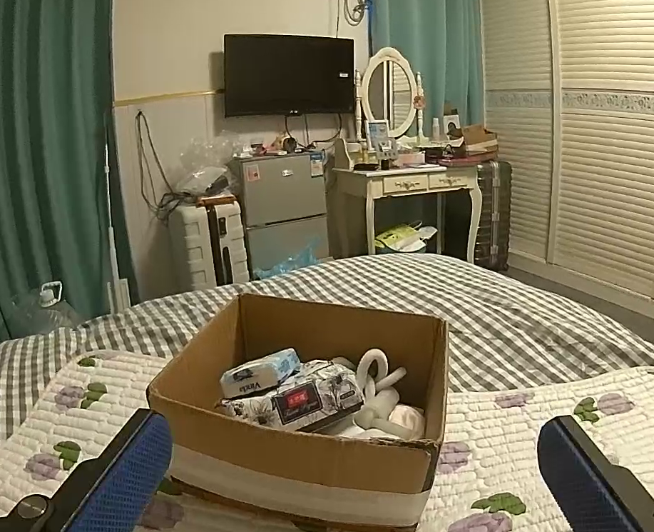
Of the grey checked bedspread at <536, 336> and point <511, 56>, the one farther from the camera is point <511, 56>.
The camera is separated from the small fridge at <279, 215> by 1.96 metres.
Looking through the camera, the pale blue tissue pack at <262, 372> is about 0.34 metres away.
Relative to the red label at <297, 400>, the white dressing table at <404, 190> is further back by 1.81 metres.
The wall television at <288, 76> appears at a camera distance of 2.12 metres.
Point <591, 46> lies at roughly 1.83 metres from the camera.
Looking at point <214, 77> and point <480, 415>, the camera sits closer to point <480, 415>.
